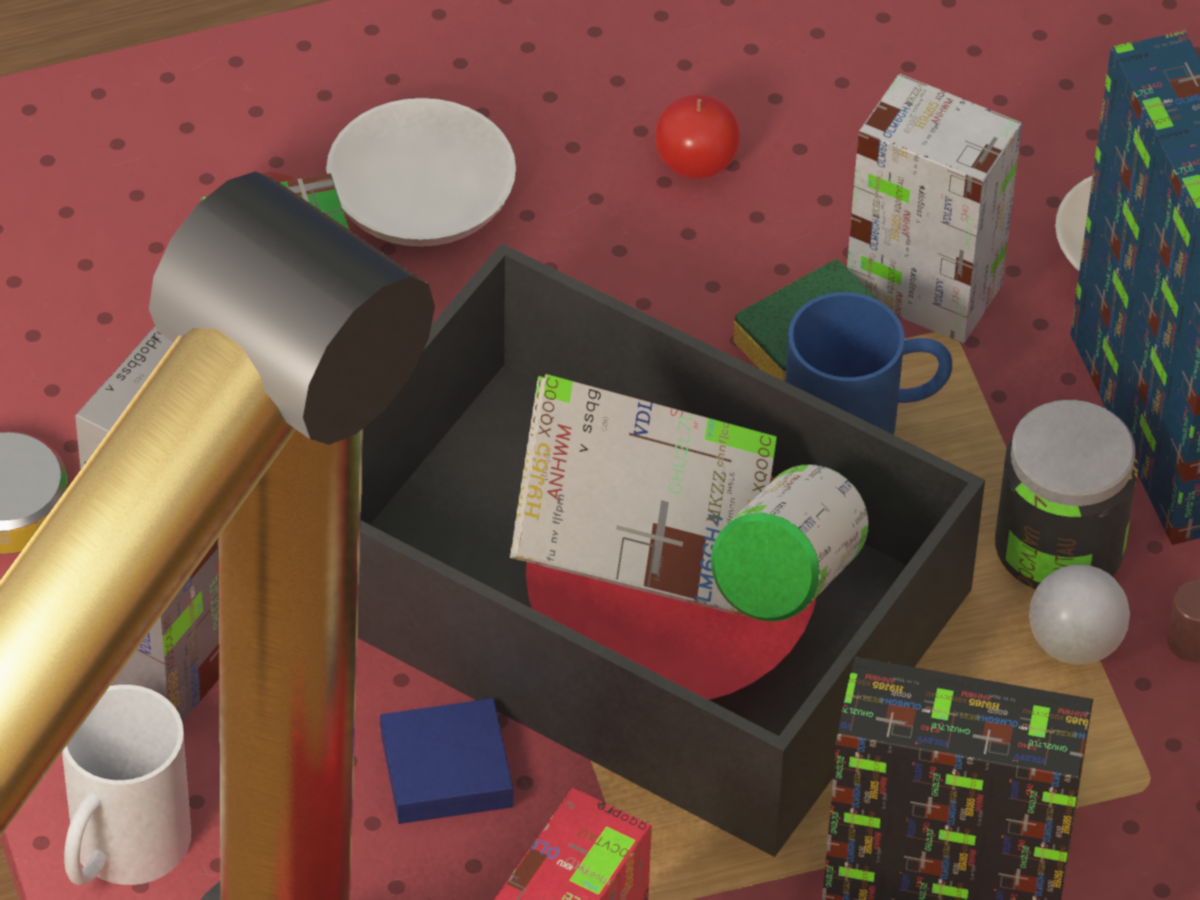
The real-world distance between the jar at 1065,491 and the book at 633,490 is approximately 0.3 meters.
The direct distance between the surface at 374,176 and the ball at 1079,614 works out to 0.6 meters.
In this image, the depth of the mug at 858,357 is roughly 3.5 meters.
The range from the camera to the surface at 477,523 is 3.4 meters.
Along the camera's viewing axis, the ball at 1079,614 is 3.3 meters out.
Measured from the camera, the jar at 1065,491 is 3.3 meters away.
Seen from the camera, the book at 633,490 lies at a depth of 3.3 meters.
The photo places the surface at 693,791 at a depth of 3.3 meters.
